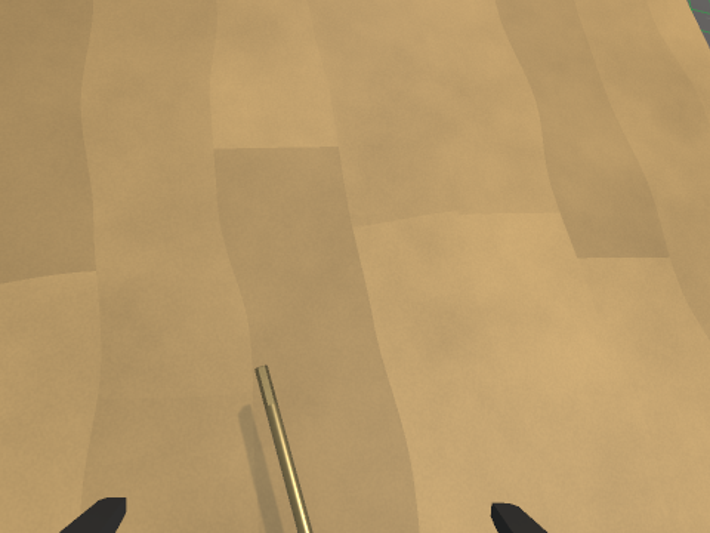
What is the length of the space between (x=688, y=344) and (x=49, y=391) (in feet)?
0.66

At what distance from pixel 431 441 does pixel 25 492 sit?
0.11 m

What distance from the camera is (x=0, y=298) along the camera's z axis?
0.11 m

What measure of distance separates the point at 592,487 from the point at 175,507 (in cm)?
12.0

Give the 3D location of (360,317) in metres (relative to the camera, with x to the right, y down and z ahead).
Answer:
(0.001, 0.016, 0.136)

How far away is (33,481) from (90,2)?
15.2 centimetres

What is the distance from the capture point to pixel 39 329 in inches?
4.44

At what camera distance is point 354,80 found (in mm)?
163

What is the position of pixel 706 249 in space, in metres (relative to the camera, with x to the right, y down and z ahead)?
(0.132, -0.007, 0.179)

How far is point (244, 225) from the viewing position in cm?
13.6

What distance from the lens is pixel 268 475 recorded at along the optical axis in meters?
0.12

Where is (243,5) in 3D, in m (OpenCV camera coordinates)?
(-0.042, -0.098, 0.162)

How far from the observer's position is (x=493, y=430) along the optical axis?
13.6cm

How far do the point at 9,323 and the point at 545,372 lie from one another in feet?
0.52

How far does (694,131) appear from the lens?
19.8cm

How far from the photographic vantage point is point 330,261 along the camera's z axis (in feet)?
0.46

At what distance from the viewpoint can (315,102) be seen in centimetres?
15.6
